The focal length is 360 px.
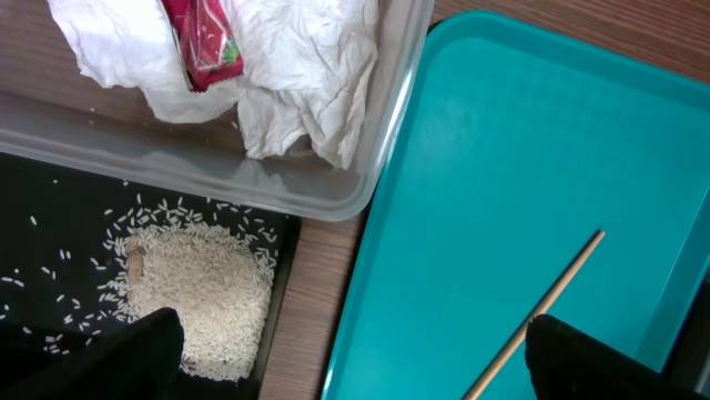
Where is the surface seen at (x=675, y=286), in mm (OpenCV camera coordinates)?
(289, 77, 323)

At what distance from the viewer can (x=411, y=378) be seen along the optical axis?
1.043 feet

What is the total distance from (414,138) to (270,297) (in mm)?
169

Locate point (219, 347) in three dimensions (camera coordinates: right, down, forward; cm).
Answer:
(-11.1, 11.8, 29.0)

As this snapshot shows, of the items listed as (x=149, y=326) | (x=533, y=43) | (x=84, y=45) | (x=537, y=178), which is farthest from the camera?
(x=537, y=178)

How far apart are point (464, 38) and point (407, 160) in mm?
98

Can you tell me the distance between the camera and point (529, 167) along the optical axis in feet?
0.950

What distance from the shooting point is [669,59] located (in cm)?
28.6

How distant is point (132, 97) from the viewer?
25.0 cm

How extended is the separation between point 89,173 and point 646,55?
0.433 metres

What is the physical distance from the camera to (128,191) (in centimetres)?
26.0

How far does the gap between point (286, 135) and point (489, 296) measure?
215mm

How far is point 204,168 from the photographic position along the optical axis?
0.645 ft

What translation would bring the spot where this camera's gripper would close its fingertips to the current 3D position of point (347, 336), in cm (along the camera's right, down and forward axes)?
(-0.6, 7.9, 20.5)

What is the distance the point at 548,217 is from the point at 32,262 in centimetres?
40.3

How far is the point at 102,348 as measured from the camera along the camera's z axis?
6.9cm

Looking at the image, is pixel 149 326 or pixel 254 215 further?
pixel 254 215

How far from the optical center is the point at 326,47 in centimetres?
23.5

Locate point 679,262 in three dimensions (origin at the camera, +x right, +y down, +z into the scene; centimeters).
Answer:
(29.2, 5.6, 32.2)

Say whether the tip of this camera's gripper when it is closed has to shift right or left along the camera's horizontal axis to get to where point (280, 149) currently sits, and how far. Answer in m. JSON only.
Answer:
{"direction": "left", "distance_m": 0.052}

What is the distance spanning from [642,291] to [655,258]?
33 mm

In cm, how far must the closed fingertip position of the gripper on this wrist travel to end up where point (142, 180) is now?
13.5

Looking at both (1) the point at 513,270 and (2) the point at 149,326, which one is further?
(1) the point at 513,270

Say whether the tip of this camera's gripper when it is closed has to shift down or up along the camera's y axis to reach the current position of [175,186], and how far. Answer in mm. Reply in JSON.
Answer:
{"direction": "up", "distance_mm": 41}

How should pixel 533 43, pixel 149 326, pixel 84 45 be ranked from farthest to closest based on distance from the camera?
pixel 533 43 > pixel 84 45 > pixel 149 326

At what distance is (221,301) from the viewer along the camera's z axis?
28.3 cm
